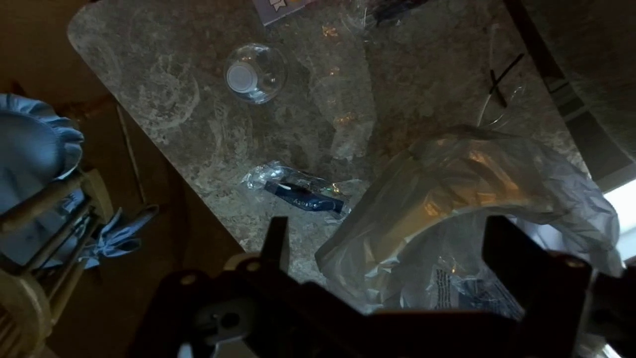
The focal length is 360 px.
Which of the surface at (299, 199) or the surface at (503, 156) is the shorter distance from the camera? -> Of the surface at (299, 199) and the surface at (503, 156), nearest the camera position is the surface at (503, 156).
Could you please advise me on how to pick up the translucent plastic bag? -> Pinch it gently to avoid tearing.
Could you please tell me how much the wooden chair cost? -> Can't tell from the photo.
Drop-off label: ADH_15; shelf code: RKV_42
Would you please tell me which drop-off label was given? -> The drop-off label is ADH_15.
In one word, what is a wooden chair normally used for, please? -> Sitting
